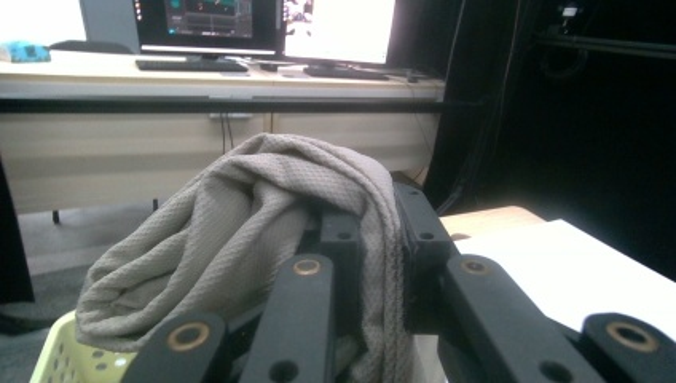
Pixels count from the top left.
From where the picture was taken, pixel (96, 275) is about 0.10 meters away.
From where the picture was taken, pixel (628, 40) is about 1.15 meters away.
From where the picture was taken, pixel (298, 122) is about 1.58 meters away.
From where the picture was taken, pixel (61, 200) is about 1.28 meters away.
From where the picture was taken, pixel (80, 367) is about 0.30 meters away.
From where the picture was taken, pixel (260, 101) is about 1.14 meters away.
